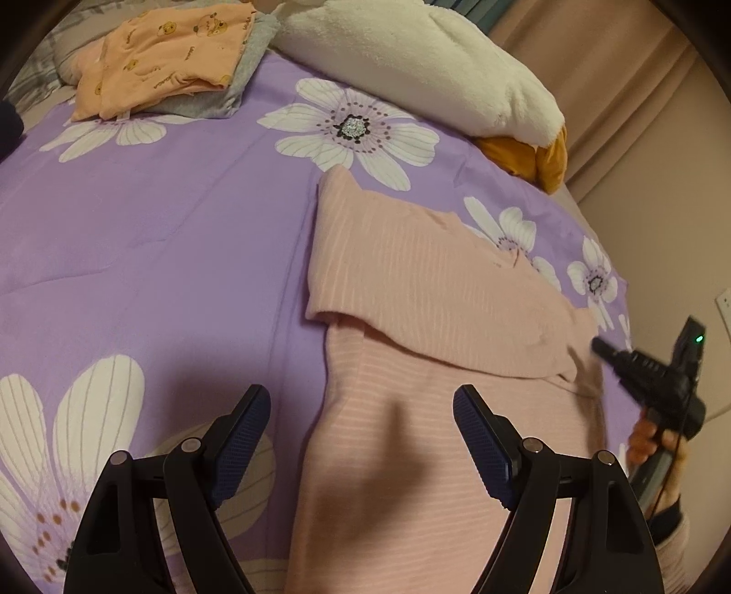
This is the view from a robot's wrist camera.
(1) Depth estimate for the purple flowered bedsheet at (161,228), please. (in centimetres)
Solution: It's about 15.2 cm away.
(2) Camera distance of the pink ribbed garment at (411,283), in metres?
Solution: The pink ribbed garment at (411,283) sits about 0.216 m away.
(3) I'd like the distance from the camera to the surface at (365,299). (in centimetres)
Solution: 18.5 cm or so.
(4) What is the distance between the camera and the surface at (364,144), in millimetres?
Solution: It's 325 mm away.
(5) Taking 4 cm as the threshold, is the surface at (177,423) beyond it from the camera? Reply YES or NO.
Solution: YES
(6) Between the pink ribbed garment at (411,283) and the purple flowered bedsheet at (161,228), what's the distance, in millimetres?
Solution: I'd say 193 mm.
